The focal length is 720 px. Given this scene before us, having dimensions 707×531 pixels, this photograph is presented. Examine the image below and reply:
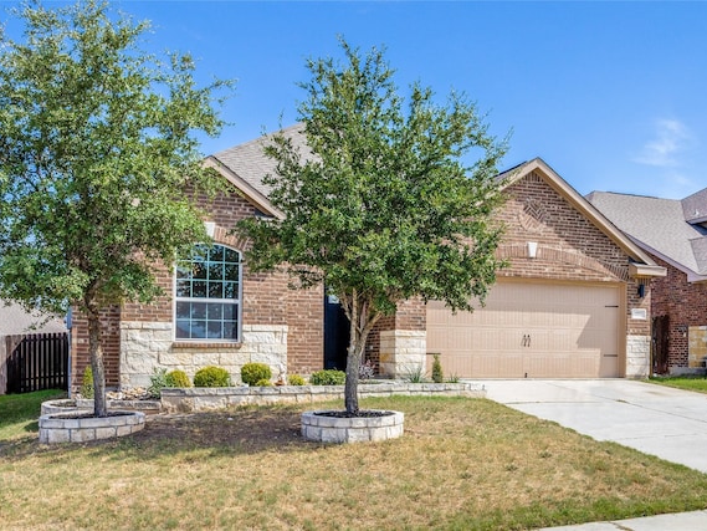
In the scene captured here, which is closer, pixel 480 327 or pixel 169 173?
pixel 169 173

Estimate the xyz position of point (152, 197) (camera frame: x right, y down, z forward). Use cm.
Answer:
(-288, -98, 1041)

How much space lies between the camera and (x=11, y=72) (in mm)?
10403

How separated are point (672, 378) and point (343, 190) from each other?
44.3ft

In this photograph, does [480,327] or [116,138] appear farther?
[480,327]

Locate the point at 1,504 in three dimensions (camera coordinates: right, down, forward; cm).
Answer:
(-381, 259, 791)

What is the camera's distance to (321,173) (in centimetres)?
1042

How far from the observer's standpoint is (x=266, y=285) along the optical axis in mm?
15043

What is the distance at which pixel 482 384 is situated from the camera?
1465cm

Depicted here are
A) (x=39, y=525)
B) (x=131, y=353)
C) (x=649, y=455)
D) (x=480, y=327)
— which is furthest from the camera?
(x=480, y=327)

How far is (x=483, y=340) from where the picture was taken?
1706 cm

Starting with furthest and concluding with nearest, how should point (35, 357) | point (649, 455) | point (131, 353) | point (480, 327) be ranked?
1. point (35, 357)
2. point (480, 327)
3. point (131, 353)
4. point (649, 455)

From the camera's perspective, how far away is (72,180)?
10.3 meters

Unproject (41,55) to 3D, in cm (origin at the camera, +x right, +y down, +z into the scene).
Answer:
(-441, -297, 1030)

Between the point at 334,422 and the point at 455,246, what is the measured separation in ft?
10.0

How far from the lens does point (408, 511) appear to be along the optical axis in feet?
24.6

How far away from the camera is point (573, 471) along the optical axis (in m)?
8.72

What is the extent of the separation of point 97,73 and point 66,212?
204cm

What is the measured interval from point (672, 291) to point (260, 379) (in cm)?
1428

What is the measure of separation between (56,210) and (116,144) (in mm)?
1237

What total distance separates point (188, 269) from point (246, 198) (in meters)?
3.98

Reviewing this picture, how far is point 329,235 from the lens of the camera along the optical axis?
33.4 ft

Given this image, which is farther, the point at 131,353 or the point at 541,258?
the point at 541,258
